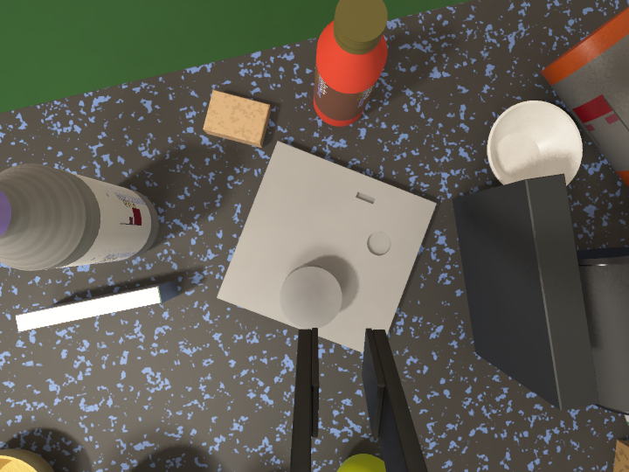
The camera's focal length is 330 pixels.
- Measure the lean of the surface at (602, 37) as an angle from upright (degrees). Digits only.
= 60
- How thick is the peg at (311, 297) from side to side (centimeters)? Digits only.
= 5.0
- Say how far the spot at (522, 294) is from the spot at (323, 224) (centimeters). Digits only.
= 15.6
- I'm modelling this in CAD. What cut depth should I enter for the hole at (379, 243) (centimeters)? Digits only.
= 0.4
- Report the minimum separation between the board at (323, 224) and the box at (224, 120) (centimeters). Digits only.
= 1.3
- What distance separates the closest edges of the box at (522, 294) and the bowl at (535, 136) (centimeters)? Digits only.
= 0.8
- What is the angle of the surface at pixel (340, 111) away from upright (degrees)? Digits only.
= 0
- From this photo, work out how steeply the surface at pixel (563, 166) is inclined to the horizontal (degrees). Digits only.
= 53
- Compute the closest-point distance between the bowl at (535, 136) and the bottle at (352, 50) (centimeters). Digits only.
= 10.6
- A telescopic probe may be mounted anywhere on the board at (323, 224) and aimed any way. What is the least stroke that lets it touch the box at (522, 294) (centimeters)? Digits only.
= 1.9
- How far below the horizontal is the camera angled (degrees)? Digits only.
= 88
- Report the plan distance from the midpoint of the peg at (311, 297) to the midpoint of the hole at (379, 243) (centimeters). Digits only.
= 7.4
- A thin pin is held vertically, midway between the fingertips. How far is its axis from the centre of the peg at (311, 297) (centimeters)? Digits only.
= 1.1
